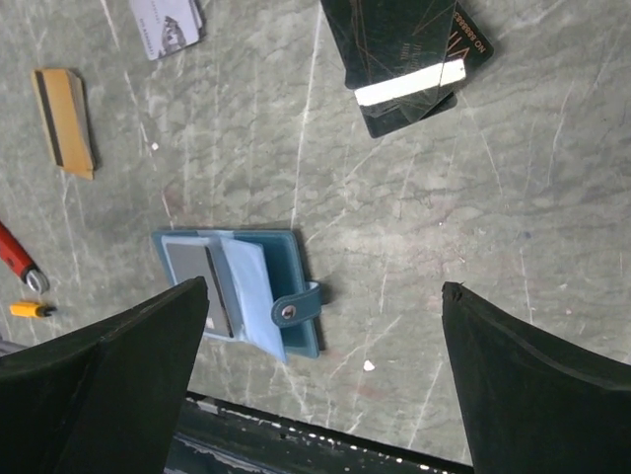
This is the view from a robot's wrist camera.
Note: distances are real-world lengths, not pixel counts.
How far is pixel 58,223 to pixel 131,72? Roughly 23.1 centimeters.
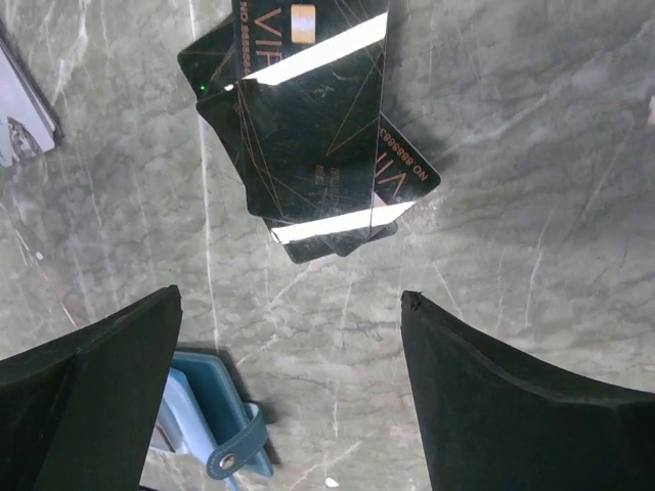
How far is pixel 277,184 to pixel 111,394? Roughly 10.3 centimeters.
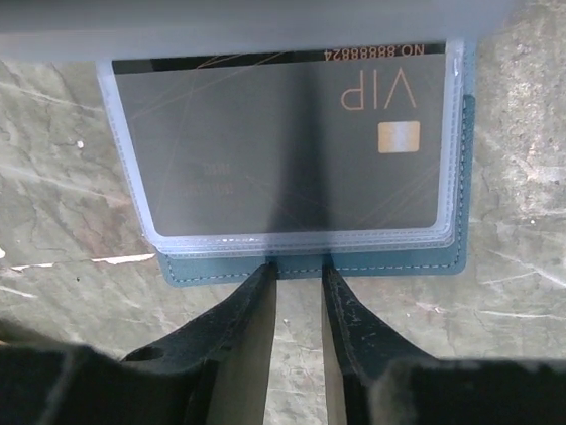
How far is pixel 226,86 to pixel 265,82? Roughly 1.0 centimeters.
